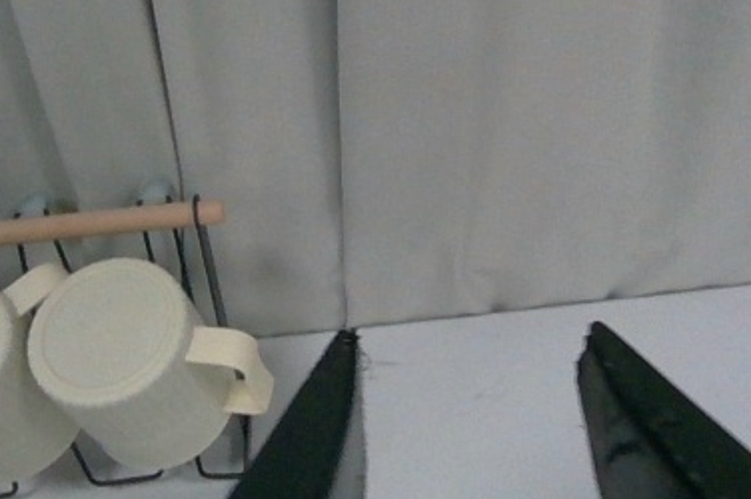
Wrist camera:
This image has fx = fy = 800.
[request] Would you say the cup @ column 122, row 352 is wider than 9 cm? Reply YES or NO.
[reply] NO.
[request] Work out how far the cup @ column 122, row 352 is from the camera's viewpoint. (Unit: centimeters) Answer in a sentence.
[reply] Seen from the camera, the cup @ column 122, row 352 lies at a depth of 35.7 cm.
